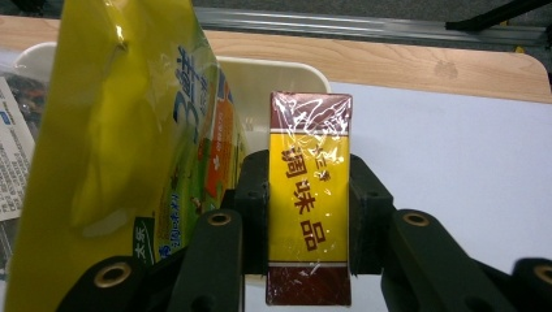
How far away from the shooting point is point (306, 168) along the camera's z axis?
0.290 ft

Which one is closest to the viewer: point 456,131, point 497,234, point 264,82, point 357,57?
point 264,82

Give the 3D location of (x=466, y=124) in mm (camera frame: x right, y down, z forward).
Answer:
(180, -30, 263)

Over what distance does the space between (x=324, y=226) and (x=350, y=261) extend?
1.3 cm

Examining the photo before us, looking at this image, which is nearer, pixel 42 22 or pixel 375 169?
pixel 375 169

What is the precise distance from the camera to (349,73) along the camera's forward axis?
1.027ft

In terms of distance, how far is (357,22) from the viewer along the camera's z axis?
3.480 ft

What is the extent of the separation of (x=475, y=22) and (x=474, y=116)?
0.96 m

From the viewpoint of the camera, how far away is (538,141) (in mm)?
253

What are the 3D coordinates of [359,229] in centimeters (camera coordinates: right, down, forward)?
(2.3, 2.0, 7.7)

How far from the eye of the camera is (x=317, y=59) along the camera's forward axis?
0.32 m

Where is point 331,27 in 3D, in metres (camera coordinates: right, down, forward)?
(0.215, -0.490, 1.071)

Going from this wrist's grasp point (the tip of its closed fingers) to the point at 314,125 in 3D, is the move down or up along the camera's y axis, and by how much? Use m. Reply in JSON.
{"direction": "up", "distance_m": 0.018}

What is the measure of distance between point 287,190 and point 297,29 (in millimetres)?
1120

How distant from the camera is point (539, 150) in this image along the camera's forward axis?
25.1 centimetres

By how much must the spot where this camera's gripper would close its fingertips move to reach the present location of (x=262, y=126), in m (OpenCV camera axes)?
(-0.021, -0.036, 0.154)

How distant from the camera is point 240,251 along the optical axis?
61mm

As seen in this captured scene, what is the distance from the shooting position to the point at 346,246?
0.285 feet

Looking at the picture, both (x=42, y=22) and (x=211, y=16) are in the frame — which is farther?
(x=211, y=16)

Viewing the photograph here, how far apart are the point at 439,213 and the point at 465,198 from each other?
0.03m

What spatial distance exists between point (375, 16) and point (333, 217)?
3.912 feet

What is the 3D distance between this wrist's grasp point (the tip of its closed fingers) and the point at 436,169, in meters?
0.19

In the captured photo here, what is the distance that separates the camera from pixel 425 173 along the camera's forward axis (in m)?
0.25

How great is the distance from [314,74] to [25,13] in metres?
1.63

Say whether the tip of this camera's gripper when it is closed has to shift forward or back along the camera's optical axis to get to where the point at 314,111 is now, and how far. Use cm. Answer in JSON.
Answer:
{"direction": "back", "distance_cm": 2.4}

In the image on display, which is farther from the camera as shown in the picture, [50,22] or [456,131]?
[50,22]

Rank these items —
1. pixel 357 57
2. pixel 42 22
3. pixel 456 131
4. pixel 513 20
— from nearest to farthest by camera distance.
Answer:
pixel 456 131 → pixel 357 57 → pixel 42 22 → pixel 513 20
